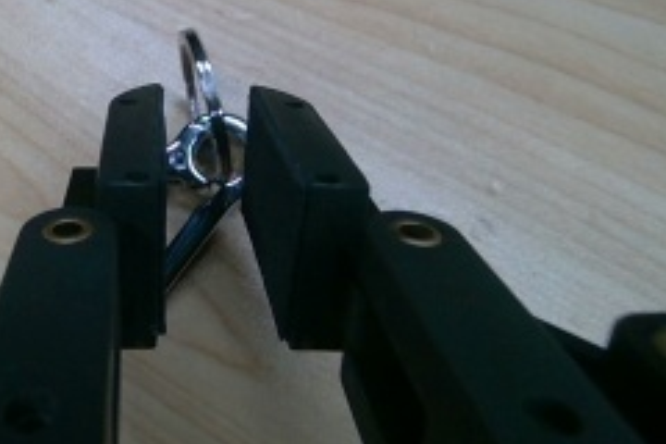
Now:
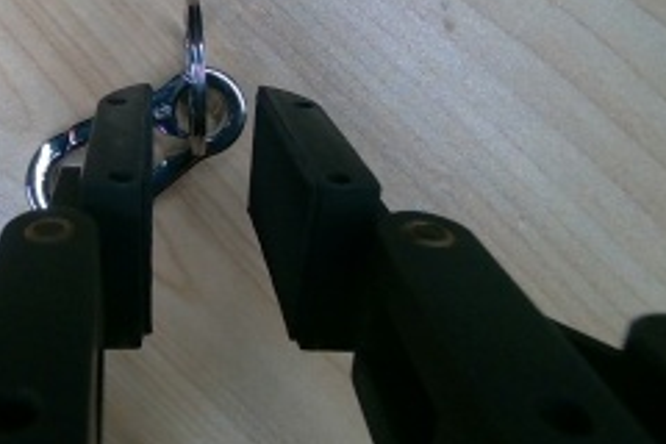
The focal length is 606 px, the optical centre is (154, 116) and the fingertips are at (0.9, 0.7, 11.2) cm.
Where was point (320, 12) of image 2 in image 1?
[307, 60]
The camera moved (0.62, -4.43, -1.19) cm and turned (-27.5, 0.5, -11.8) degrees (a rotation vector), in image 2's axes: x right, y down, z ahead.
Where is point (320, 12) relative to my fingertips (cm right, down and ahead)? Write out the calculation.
Match in image 1: (307, 60)
Lens distortion: small
With the camera's turn undone = (307, 60) rotated by (27.5, -0.5, 11.8) degrees = (369, -230)
Disparity in y = -230 - 12 = -242 px
Pixels from centre = -230 - 116 = -346 px
Depth = (focal length * move down - pixels from centre * move ahead) / disparity = (606 * (-4.43) - (-346) * (-1.19)) / (-242) = (-2684.58 - 411.74) / (-242) = -3096.32 / (-242) = 12.8 cm
Right of the camera = (x - centre x) * depth / focal length = (320 - 154) * 12.8 / 606 = 3.5 cm
Down from the camera = (y - centre y) * depth / focal length = (12 - 116) * 12.8 / 606 = -2.2 cm
Offset = (right, down, depth) - fingertips = (3.5, -2.2, 12.8) - (0.9, 0.7, 11.2) = (2.6, -2.9, 1.6) cm
Between the fingers? no
